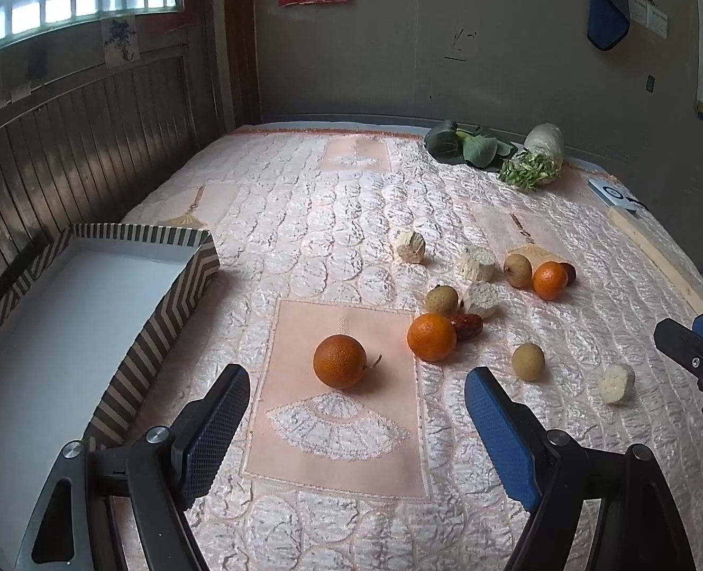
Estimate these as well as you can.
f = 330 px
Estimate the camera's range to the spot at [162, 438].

It's roughly 0.067 m from the lens.

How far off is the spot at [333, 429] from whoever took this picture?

Roughly 0.172 m from the viewpoint.

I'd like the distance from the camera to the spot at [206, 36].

0.472 m, roughly.

